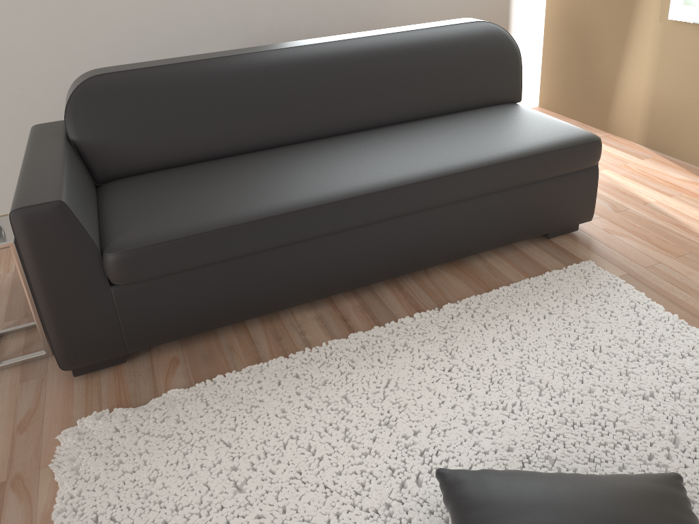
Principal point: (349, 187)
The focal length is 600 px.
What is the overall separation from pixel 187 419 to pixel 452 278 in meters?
1.16

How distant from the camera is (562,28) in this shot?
4001 millimetres

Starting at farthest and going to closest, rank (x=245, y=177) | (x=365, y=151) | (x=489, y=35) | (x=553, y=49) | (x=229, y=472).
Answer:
(x=553, y=49) > (x=489, y=35) > (x=365, y=151) > (x=245, y=177) > (x=229, y=472)

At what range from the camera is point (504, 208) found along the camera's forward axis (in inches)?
95.9

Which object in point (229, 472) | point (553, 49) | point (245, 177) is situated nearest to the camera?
point (229, 472)

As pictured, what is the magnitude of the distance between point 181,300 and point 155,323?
0.37 feet

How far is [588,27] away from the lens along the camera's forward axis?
3784mm

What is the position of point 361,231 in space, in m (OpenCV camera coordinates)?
(0.04, 0.16, 2.21)

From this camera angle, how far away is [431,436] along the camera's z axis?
5.47 ft

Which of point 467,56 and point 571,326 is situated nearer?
point 571,326

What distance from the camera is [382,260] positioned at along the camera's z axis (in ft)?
7.52

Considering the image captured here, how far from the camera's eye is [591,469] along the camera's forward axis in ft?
5.04

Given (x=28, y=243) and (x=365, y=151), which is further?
(x=365, y=151)

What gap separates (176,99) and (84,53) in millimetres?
1021

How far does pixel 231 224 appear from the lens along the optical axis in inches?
77.8

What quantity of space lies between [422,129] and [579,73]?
1829 millimetres

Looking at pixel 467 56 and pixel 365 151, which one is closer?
pixel 365 151

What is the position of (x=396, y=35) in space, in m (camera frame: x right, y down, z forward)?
(0.22, -0.72, 2.81)

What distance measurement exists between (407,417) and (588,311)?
2.66 feet

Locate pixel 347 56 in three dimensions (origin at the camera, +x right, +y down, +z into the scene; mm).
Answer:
(-8, -585, 2687)

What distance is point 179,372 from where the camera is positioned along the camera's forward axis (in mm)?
2015

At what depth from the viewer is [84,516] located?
59.1 inches

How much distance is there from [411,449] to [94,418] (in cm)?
95
